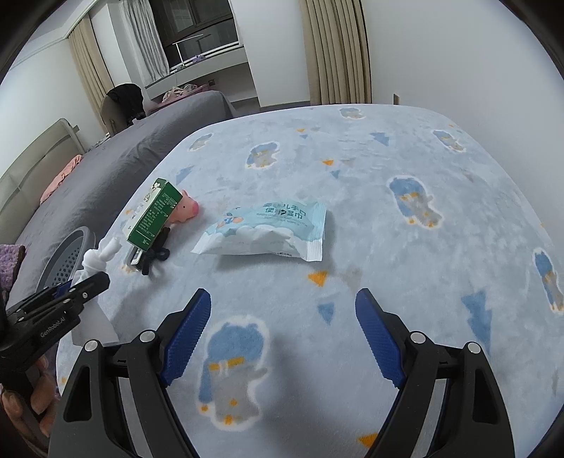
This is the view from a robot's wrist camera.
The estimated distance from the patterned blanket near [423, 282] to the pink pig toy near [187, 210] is 26.0 centimetres.
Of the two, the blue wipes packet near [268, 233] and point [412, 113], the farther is point [412, 113].
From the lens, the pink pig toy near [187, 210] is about 24.4 centimetres away.
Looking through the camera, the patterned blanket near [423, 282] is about 14.7 centimetres away.
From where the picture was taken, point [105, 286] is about 15.3 centimetres away.
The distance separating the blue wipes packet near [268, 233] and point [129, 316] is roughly 17.4 centimetres.
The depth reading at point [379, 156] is 26.7 centimetres.
